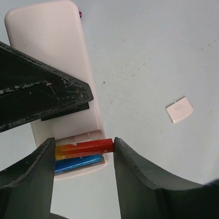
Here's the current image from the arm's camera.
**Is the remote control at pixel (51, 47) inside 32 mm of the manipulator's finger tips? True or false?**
false

